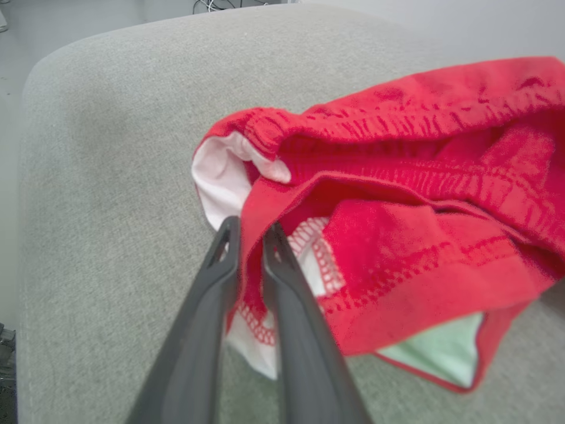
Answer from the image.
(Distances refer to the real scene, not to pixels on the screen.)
Judging from the image, how far is the point at 145,93 from the point at 175,27?

The straight-line distance between the point at 145,93 and the point at 175,27 is 193 mm.

From the camera, how far is the point at 143,45?

Relative to the camera, the point at 143,45 sits at a depth of 323 mm.

How far would I have to move to get from the point at 80,110 to the point at 40,147 in a straight line?

Between the point at 80,110 and the point at 40,147, the distance is 51 mm.

Given the point at 40,147 and the point at 175,27, return the one farther from the camera.

Between the point at 40,147 and the point at 175,27, the one lying at greater depth is the point at 175,27.

Quick one: the point at 80,110 nearer the lens than the point at 552,387? Answer yes or no.

No.

How far is it from the point at 550,318 over to the point at 552,387?

The actual distance between the point at 550,318 and the point at 552,387 is close to 26 mm.

